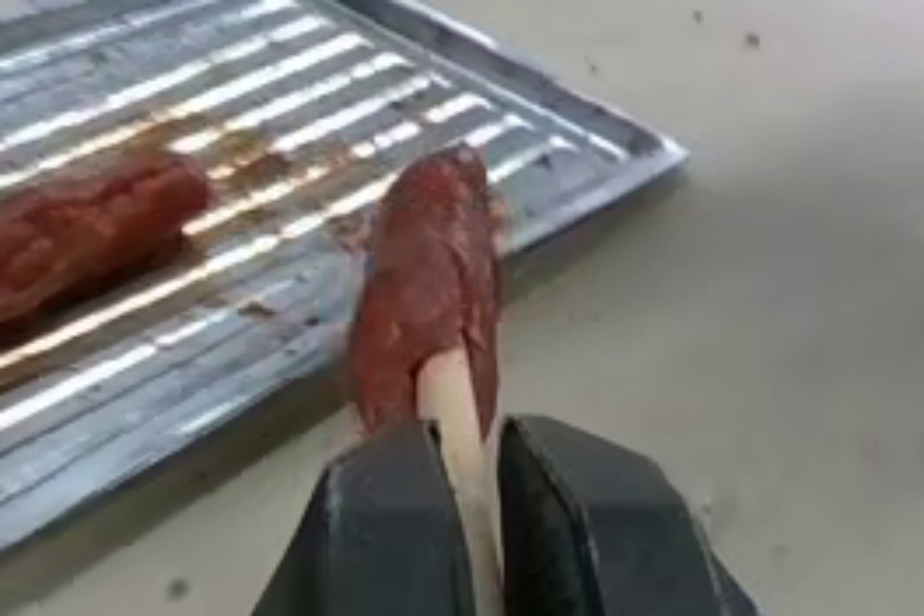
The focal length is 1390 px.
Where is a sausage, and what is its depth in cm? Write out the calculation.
Location: (421, 278)
Edge pixels: (360, 286), (500, 291)
Size in pixels = sqrt((500 - 360)^2 + (291 - 286)^2) = 140 px
Actual size: about 1.4 cm
Distance = focal length * actual size / size in pixels = 1390 * 1.4 / 140 = 13.9 cm
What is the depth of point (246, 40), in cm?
34.9
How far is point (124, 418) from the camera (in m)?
0.216
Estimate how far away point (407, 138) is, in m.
0.317
